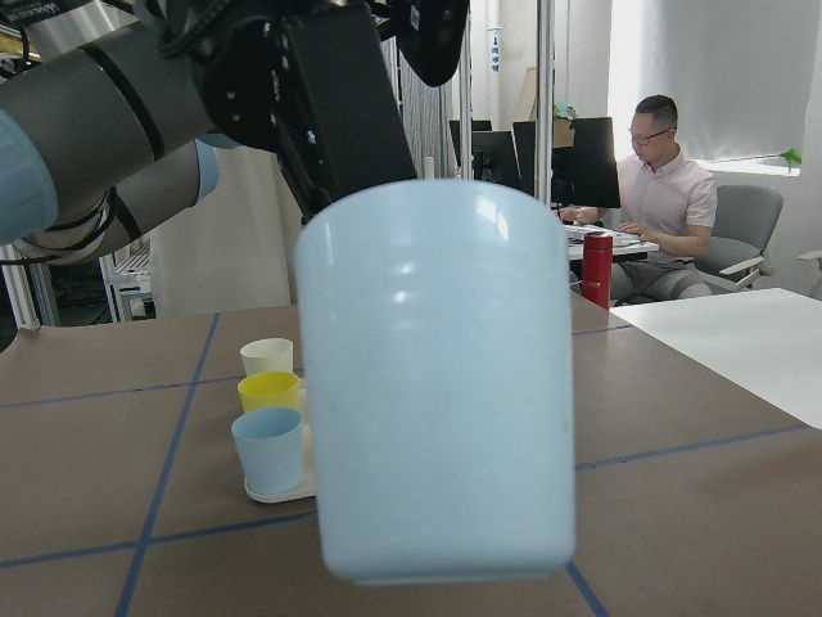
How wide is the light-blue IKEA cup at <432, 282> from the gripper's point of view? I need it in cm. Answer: Approx. 7.3 cm
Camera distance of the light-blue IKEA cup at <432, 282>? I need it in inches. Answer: Approx. 6.0 in
